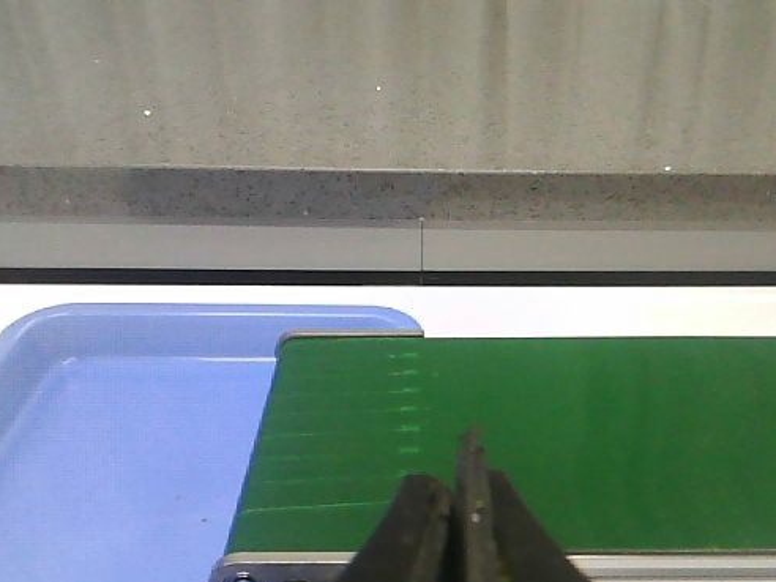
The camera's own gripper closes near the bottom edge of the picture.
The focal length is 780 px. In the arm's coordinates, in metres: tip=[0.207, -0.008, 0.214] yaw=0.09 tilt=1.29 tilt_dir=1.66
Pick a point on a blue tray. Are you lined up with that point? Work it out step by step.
Blue tray: pixel (101, 426)
Where the gripper would land, going straight down: below the picture
Offset right in the picture ≈ -0.190 m
Offset up in the picture ≈ 0.262 m
Picture right, in the arm's axes = (cos(yaw), sin(yaw)) = (cos(0.09), sin(0.09)) = (0.996, 0.090)
Picture up, in the arm's axes = (-sin(yaw), cos(yaw)) = (-0.090, 0.996)
Move = offset right * picture right + offset up * picture up = -0.190 * (0.996, 0.090) + 0.262 * (-0.090, 0.996) = (-0.213, 0.244) m
New position = tip + move = (0.207, -0.008) + (-0.213, 0.244) = (-0.006, 0.236) m
Distance to move = sqrt((-0.213)^2 + 0.244^2) = 0.324 m
Lined up (within 0.02 m)? 0.324 >= 0.02, so no
